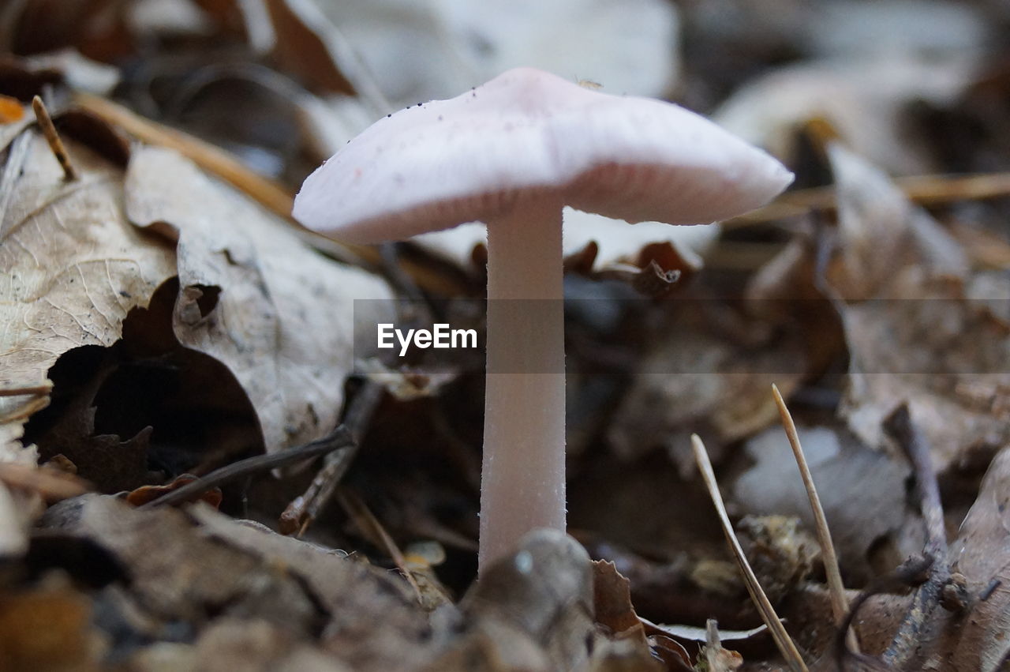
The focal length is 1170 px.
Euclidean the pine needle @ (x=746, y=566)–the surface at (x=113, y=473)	6 cm.
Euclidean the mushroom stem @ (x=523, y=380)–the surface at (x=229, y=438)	3 cm.
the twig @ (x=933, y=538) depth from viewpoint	11 cm.
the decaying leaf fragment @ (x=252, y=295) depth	12 cm.
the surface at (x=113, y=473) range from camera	10 cm.
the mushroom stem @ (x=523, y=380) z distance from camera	10 cm.
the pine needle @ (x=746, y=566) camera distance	11 cm.
